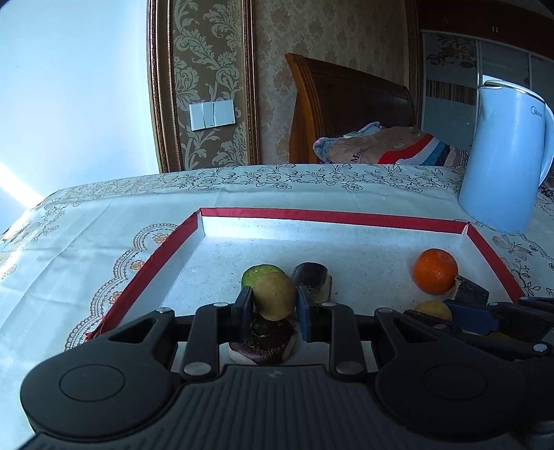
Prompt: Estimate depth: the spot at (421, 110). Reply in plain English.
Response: In this image, the depth of the spot at (421, 110) is roughly 103.7 inches.

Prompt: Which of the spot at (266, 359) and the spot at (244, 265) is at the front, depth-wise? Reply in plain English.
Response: Comparing the spot at (266, 359) and the spot at (244, 265), the smaller distance from the camera belongs to the spot at (266, 359).

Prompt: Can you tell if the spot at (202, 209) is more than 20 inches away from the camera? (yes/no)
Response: No

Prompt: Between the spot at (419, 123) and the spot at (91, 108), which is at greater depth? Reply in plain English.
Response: Between the spot at (419, 123) and the spot at (91, 108), the object deeper in the scene is the spot at (419, 123).

